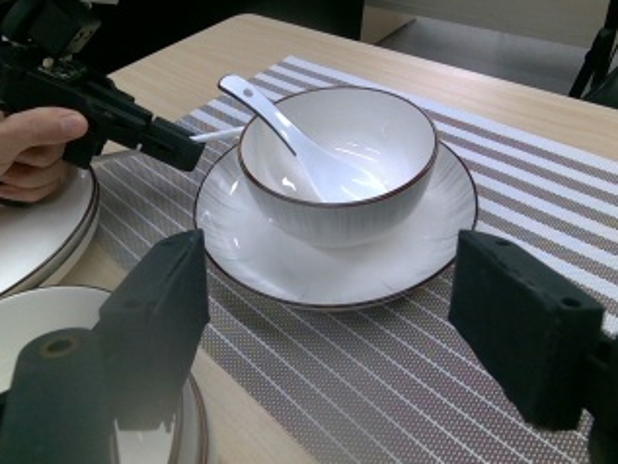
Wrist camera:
estimated depth of the point at <310, 121> (inches):
11.2
d(the point at <45, 324>, the point at <310, 121>) (inches):
7.7
distance between the point at <390, 377> and the point at <558, 203> (inches):
7.0
the point at <443, 30> depth estimate (inches):
79.3
